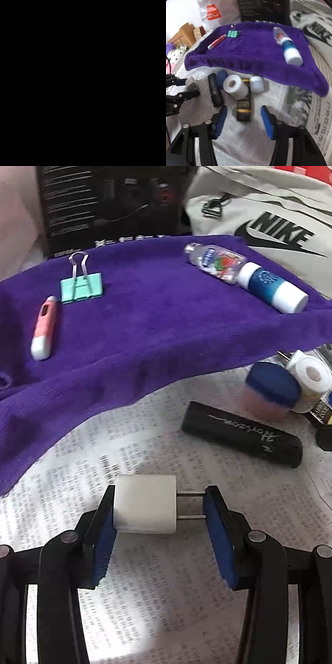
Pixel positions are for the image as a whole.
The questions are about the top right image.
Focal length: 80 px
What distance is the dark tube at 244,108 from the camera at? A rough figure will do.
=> 5 inches
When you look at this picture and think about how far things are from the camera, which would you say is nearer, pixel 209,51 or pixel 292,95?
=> pixel 292,95
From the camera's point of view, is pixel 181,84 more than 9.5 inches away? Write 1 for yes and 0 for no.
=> 0
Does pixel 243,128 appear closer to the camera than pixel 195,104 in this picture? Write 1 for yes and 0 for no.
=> 1
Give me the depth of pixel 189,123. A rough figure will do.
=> 5 inches
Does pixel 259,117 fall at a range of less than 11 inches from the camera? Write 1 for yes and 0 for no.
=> 1
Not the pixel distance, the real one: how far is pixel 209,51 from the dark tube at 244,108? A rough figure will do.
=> 9 inches
